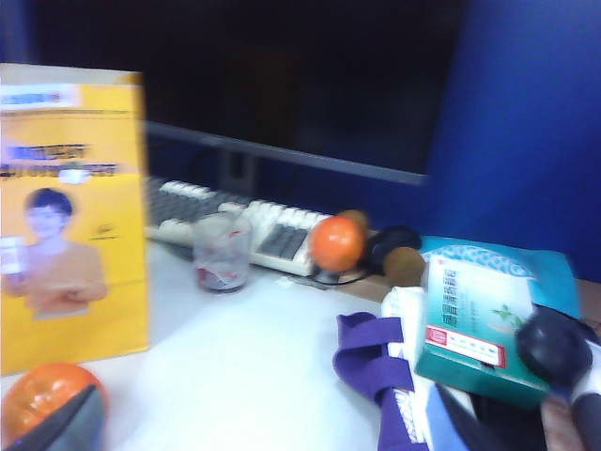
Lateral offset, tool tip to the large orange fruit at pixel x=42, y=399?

18.8 centimeters left.

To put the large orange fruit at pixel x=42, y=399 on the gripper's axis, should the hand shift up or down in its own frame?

The gripper should go down.

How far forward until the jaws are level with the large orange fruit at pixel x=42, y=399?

13.6 centimeters or so.

